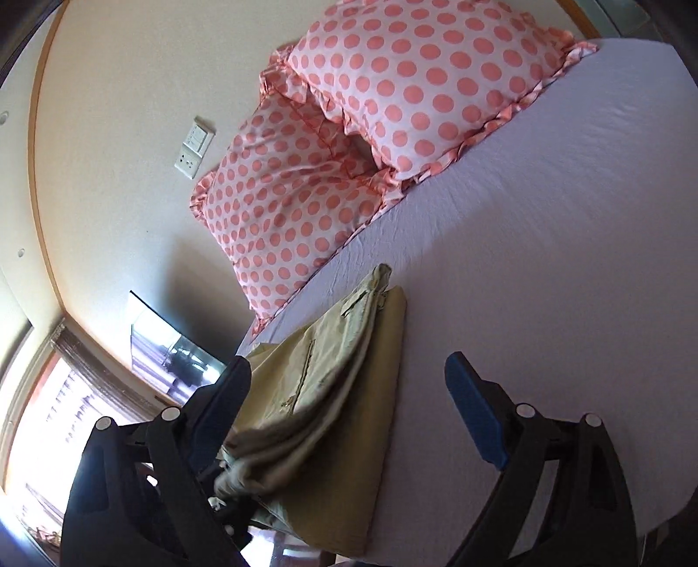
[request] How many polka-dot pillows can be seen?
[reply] Two
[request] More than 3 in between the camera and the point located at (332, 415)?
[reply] Yes.
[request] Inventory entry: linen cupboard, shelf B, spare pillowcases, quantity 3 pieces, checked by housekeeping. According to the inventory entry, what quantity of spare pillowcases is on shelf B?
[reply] 3 pieces
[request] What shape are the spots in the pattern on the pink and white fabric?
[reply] Round
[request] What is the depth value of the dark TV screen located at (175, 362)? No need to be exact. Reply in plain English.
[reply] The image puts the dark TV screen located at (175, 362) at a depth of 44 in.
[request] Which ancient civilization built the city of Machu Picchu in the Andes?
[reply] Machu Picchu was built by the Inca civilization.
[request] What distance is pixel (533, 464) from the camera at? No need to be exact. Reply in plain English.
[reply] Seen from the camera, pixel (533, 464) lies at a depth of 2 in.
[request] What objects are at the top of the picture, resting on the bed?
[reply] Pillows
